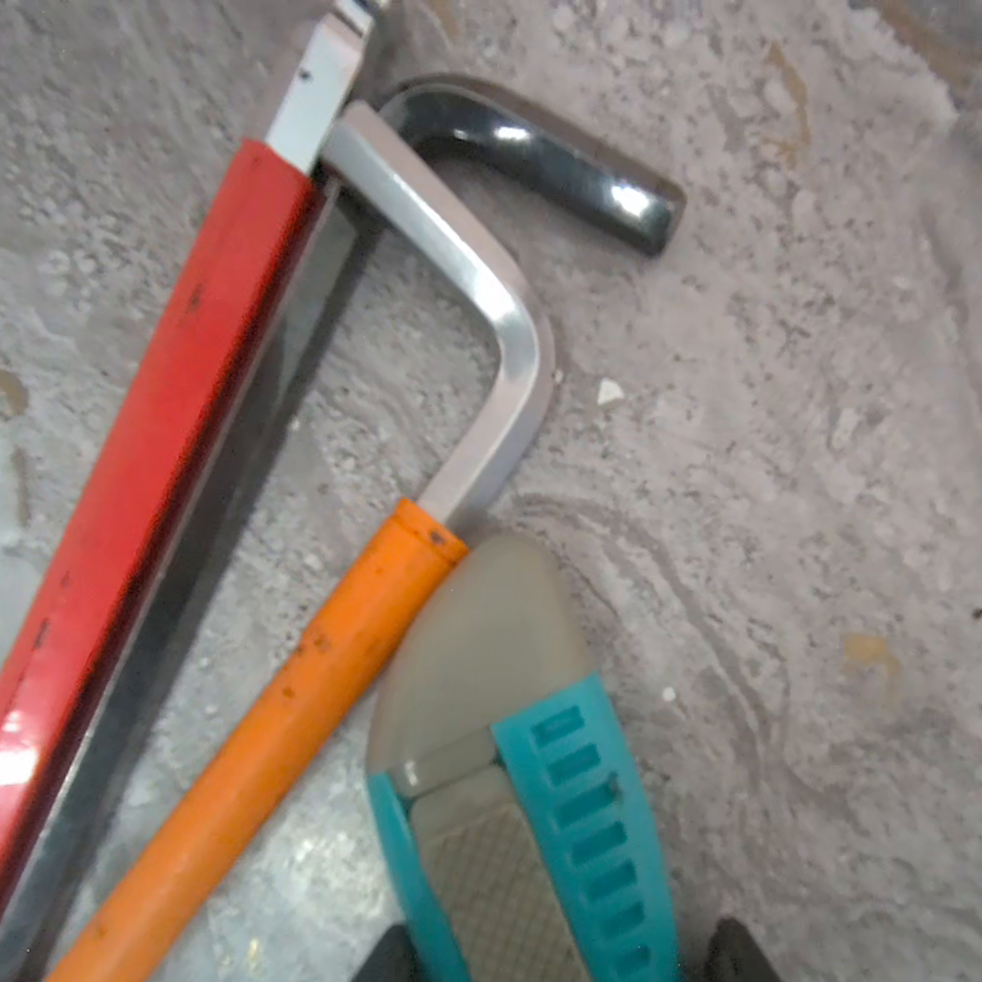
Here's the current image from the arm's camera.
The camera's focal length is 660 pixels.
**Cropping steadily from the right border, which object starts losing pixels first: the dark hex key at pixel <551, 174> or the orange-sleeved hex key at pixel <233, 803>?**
the dark hex key

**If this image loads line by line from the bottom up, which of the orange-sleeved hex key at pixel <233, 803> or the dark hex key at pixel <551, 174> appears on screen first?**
the orange-sleeved hex key

